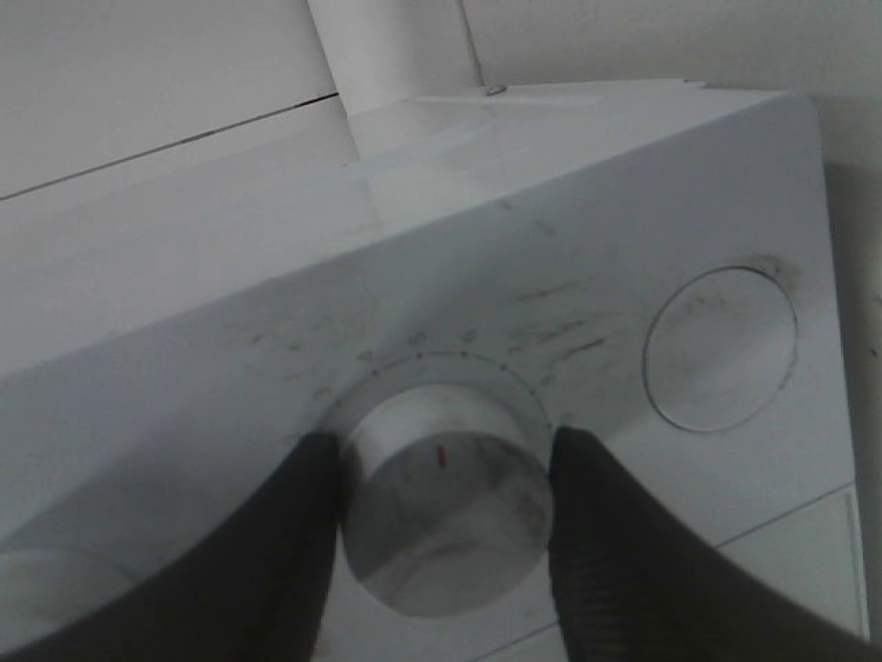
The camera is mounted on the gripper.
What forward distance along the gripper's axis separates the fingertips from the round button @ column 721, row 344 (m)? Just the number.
0.025
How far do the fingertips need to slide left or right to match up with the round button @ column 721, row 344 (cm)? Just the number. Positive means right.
5.7
